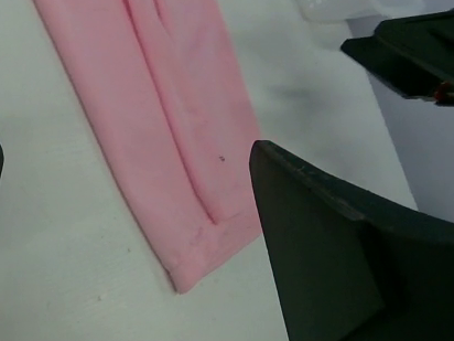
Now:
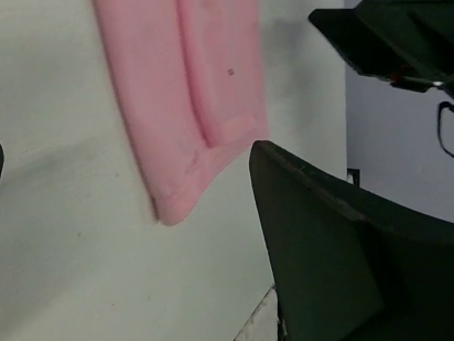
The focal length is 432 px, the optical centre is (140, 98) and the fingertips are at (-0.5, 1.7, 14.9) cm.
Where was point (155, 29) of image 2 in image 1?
[143, 134]
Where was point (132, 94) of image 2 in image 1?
[129, 184]
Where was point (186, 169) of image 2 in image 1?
[190, 241]
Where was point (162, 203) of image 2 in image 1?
[174, 274]
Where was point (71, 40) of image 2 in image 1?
[74, 150]
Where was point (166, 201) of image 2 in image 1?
[175, 271]
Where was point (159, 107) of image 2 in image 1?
[155, 192]
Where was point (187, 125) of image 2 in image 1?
[190, 207]
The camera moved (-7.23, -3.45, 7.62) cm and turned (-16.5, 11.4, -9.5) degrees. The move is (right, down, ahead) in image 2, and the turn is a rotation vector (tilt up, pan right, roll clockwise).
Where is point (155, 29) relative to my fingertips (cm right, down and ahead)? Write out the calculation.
Same point in image 1: (143, 134)
Lens distortion: small
With the camera's turn undone = (143, 134) rotated by (16.5, -11.4, 9.5) degrees = (59, 0)
Parallax in x = 59 - 155 = -96 px
Pixels from centre = 59 - 140 = -81 px
Depth = (focal length * move right - pixels from centre * move ahead) / parallax = (432 * (-7.23) - (-81) * 7.62) / (-96) = (-3123.36 - (-617.22)) / (-96) = -2506.14 / (-96) = 26.1 cm
Right of the camera = (x - centre x) * depth / focal length = (155 - 140) * 26.1 / 432 = 0.9 cm
Down from the camera = (y - centre y) * depth / focal length = (29 - 98) * 26.1 / 432 = -4.2 cm
Offset = (right, down, depth) - fingertips = (0.9, -4.2, 26.1) - (-0.5, 1.7, 14.9) = (1.4, -5.9, 11.2) cm
If I closed now, would that point be between the fingertips? no
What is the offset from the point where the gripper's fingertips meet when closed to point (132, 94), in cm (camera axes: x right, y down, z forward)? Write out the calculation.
Same point in image 1: (129, 184)
Lens distortion: small
With the camera's turn undone = (129, 184) rotated by (16.5, -11.4, 9.5) degrees = (38, 49)
Parallax in x = 38 - 132 = -94 px
Pixels from centre = 38 - 140 = -102 px
Depth = (focal length * move right - pixels from centre * move ahead) / parallax = (432 * (-7.23) - (-102) * 7.62) / (-94) = (-3123.36 - (-777.24)) / (-94) = -2346.12 / (-94) = 25.0 cm
Right of the camera = (x - centre x) * depth / focal length = (132 - 140) * 25.0 / 432 = -0.5 cm
Down from the camera = (y - centre y) * depth / focal length = (94 - 98) * 25.0 / 432 = -0.2 cm
Offset = (right, down, depth) - fingertips = (-0.5, -0.2, 25.0) - (-0.5, 1.7, 14.9) = (0.0, -1.9, 10.1) cm
If I closed now, would that point be between the fingertips? no
